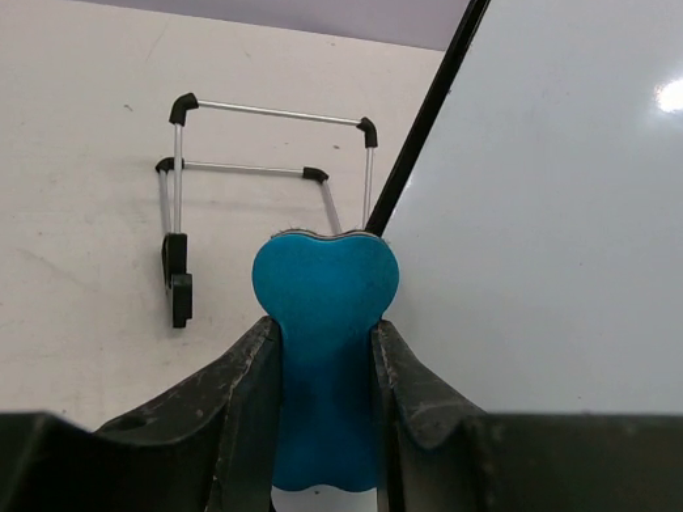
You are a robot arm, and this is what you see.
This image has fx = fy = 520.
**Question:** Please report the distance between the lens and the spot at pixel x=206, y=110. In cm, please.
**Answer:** 51.7 centimeters

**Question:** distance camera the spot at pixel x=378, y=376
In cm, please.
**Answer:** 10.1 centimeters

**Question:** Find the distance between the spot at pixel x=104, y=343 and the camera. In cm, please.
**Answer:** 34.0 centimeters

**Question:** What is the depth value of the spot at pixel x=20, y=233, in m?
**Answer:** 0.368 meters

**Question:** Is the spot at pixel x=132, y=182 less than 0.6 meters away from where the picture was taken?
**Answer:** Yep

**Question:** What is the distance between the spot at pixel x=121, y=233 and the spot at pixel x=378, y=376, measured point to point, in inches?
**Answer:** 13.7 inches

